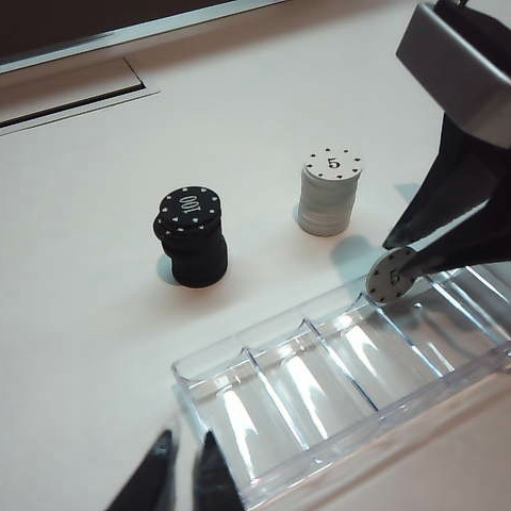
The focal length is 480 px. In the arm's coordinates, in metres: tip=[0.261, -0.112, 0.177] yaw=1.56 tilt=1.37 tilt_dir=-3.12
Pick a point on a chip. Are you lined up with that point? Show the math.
Chip: pixel (394, 280)
Where the gripper would land if lowered straight down: below the picture
Gap right in the picture ≈ 0.085 m
Gap up in the picture ≈ 0.160 m
Picture right, in the arm's axes = (cos(yaw), sin(yaw)) = (cos(1.56), sin(1.56)) = (0.011, 1.000)
Picture up, in the arm's axes = (-sin(yaw), cos(yaw)) = (-1.000, 0.011)
Move = gap right · picture right + gap up · picture up = 0.085 · (0.011, 1.000) + 0.160 · (-1.000, 0.011) = (-0.159, 0.087) m
Target = tip + move = (0.261, -0.112) + (-0.159, 0.087) = (0.102, -0.025) m
Length of the move = √((-0.159)² + 0.087²) = 0.181 m
Lined up (within 0.02 m)? 0.181 ≥ 0.02, so no
